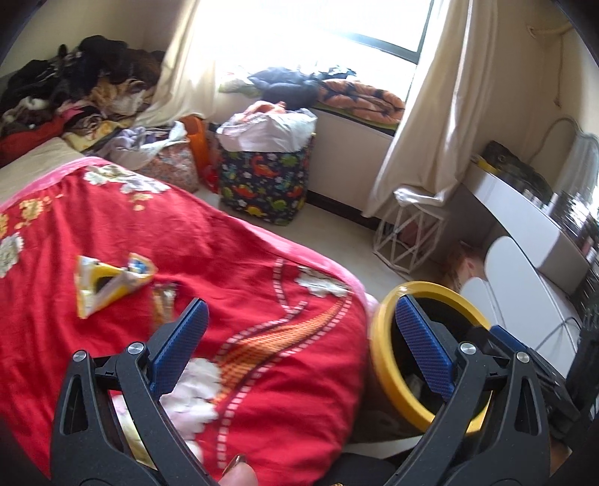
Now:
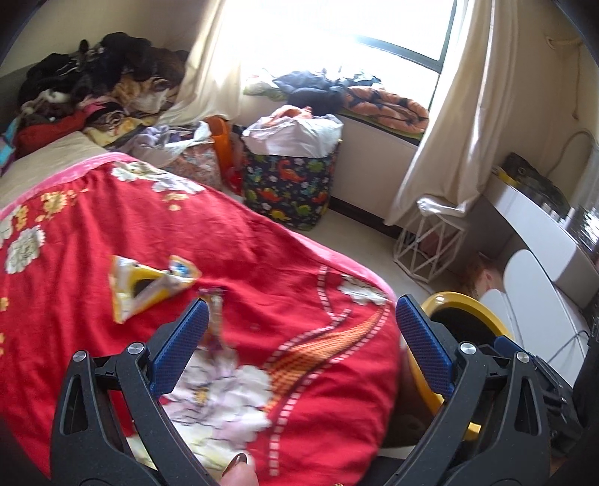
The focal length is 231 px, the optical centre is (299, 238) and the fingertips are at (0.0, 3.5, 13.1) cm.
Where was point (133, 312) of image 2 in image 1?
[95, 308]
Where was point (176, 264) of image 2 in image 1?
[134, 261]
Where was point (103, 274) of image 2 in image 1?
[71, 274]
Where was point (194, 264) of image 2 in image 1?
[152, 260]
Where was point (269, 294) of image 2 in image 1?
[224, 288]
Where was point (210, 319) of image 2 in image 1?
[161, 312]
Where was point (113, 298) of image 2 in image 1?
[77, 295]
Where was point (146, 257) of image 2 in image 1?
[110, 256]
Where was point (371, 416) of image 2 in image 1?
[328, 412]
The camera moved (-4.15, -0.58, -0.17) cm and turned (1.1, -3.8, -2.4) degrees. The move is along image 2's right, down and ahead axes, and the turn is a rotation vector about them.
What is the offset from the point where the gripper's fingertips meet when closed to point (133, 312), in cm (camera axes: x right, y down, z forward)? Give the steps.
Match in image 1: (95, 308)
Lens distortion: too large to triangulate
Estimated depth ≈ 18.1 cm
Right of the camera ≈ -16.9 cm
Down from the camera ≈ 7.6 cm
Offset = (right, down, depth) - fingertips = (-16.9, 7.6, 18.1) - (0.0, 3.5, 13.1) = (-16.9, 4.1, 5.0) cm
Between the fingers? no
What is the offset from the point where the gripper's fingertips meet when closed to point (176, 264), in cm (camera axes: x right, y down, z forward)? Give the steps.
Match in image 1: (134, 261)
Lens distortion: too large to triangulate
Estimated depth ≈ 23.9 cm
Right of the camera ≈ -14.2 cm
Down from the camera ≈ 3.1 cm
Offset = (right, down, depth) - fingertips = (-14.2, 3.1, 23.9) - (0.0, 3.5, 13.1) = (-14.2, -0.4, 10.8) cm
Between the fingers? no
